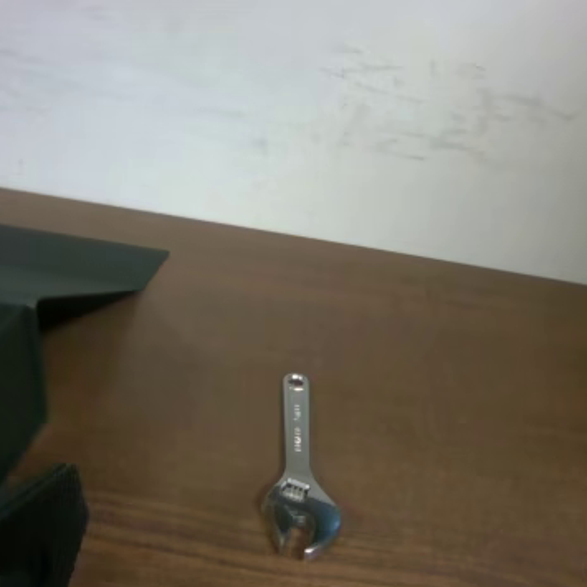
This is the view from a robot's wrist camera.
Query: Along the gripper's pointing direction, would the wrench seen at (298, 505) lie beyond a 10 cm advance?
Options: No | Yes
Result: Yes
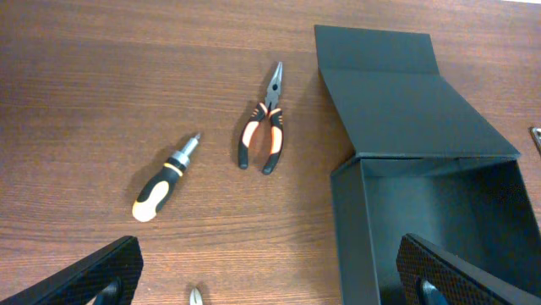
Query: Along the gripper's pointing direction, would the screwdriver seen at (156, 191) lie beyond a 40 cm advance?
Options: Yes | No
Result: No
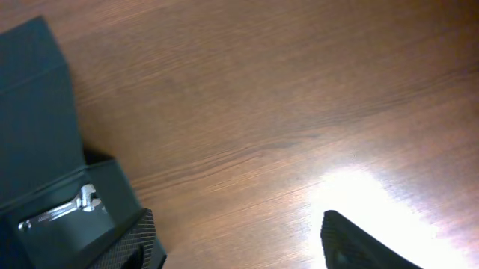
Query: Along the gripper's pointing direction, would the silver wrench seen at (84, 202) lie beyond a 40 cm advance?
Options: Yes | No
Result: No
